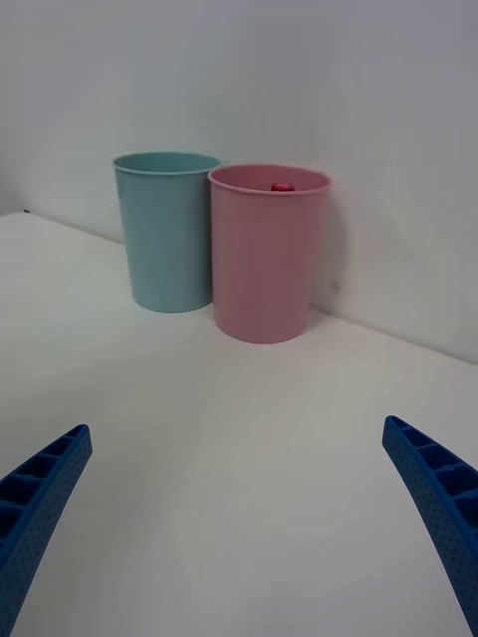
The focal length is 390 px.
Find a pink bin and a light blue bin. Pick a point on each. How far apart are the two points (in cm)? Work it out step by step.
Pink bin: pixel (264, 235), depth: about 48.2 cm
Light blue bin: pixel (164, 211), depth: about 54.3 cm
Difference across the image: about 14.1 cm
Depth difference = 54.3 - 48.2 = 6.1 cm
Straight-line distance = sqrt(difference across the image^2 + depth difference^2) = sqrt(14.1^2 + 6.1^2) = 15.4 cm
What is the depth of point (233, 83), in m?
0.569
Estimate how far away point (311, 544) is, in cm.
32.8
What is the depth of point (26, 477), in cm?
10.6
